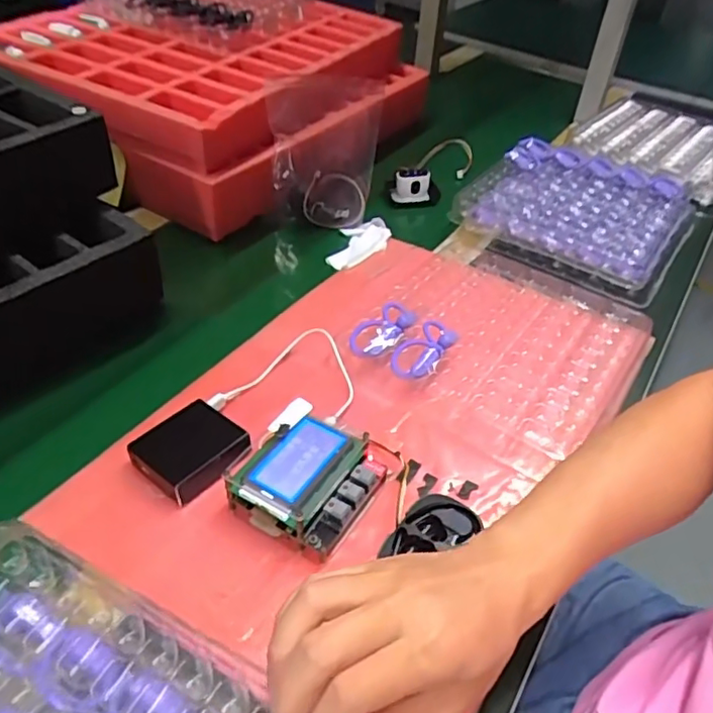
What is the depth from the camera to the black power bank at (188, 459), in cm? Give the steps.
Opposite edges: (151, 482), (229, 418)
True size across the line of sight ≈ 8.3 cm
Size in pixels = sqrt((229 - 151)^2 + (482 - 418)^2) = 101 px
Focal length ≈ 610 px
Distance = focal length * true size / size in pixels = 610 * 8.3 / 101 = 50.1 cm
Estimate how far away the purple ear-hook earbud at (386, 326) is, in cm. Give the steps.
Opposite edges: (352, 353), (410, 310)
True size across the line of sight ≈ 7.2 cm
Size in pixels = sqrt((410 - 352)^2 + (353 - 310)^2) = 72 px
Distance = focal length * true size / size in pixels = 610 * 7.2 / 72 = 61.0 cm
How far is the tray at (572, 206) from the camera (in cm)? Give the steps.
Opposite edges: (477, 178), (673, 258)
True size across the line of sight ≈ 28.9 cm
Size in pixels = sqrt((673 - 477)^2 + (258 - 178)^2) = 212 px
Distance = focal length * true size / size in pixels = 610 * 28.9 / 212 = 83.2 cm
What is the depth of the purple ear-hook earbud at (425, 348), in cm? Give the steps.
Opposite edges: (441, 323), (400, 377)
True size across the line of sight ≈ 6.7 cm
Size in pixels = sqrt((441 - 400)^2 + (377 - 323)^2) = 68 px
Distance = focal length * true size / size in pixels = 610 * 6.7 / 68 = 60.1 cm
